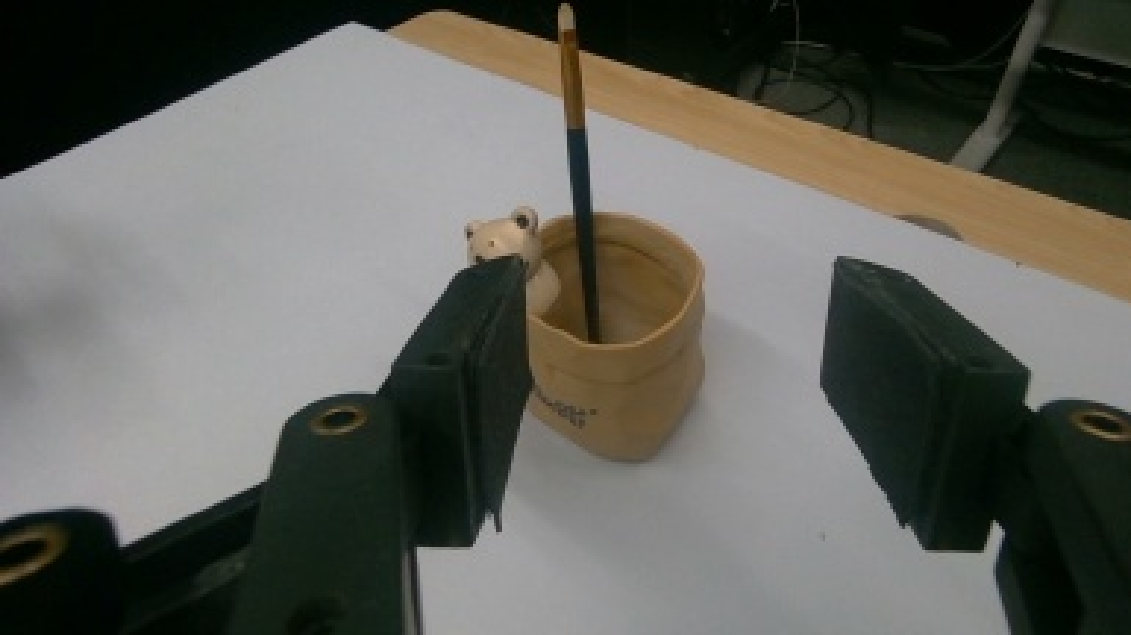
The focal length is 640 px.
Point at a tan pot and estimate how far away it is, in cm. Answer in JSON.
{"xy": [615, 389], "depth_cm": 23.0}
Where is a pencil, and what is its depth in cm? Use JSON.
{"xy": [568, 39], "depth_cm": 23.0}
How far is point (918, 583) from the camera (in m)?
0.23
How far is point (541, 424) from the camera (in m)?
0.29
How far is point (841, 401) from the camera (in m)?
0.10
